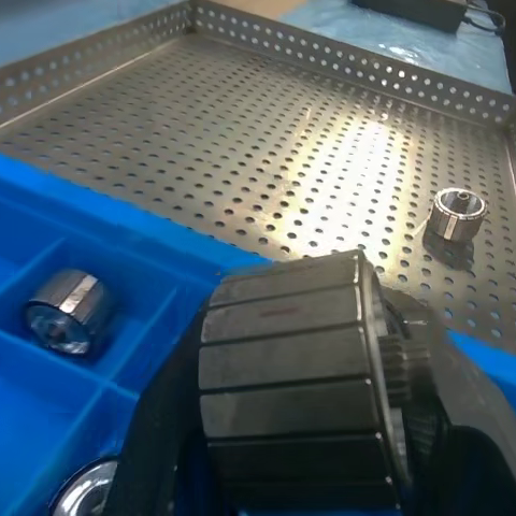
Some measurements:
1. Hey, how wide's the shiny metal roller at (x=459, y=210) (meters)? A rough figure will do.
0.04 m
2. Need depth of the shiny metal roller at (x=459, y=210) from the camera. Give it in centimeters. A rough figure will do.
31 cm
